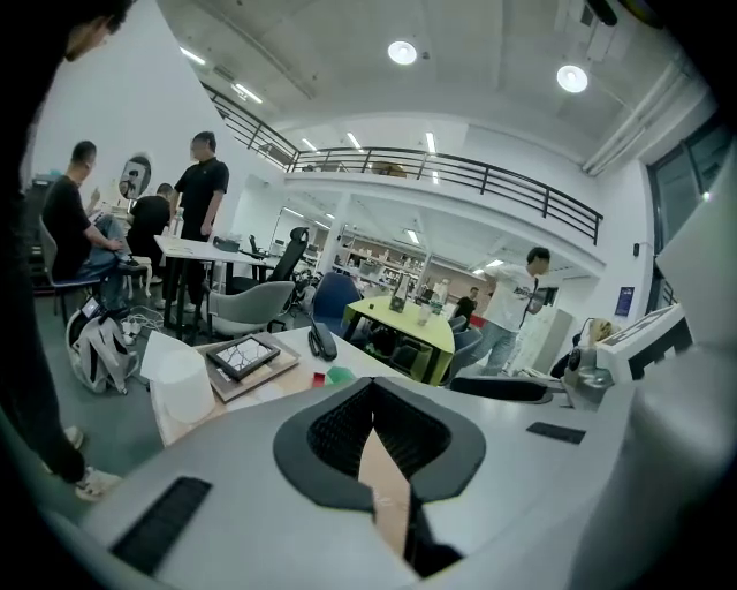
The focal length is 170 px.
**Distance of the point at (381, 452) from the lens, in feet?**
The point at (381, 452) sits about 0.9 ft away.

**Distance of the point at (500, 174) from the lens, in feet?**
The point at (500, 174) sits about 8.3 ft away.

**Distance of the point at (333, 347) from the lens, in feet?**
The point at (333, 347) sits about 1.8 ft away.

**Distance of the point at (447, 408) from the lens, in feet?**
The point at (447, 408) sits about 0.2 ft away.

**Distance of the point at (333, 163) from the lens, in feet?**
The point at (333, 163) sits about 12.3 ft away.

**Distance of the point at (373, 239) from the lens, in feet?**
The point at (373, 239) sits about 13.3 ft away.

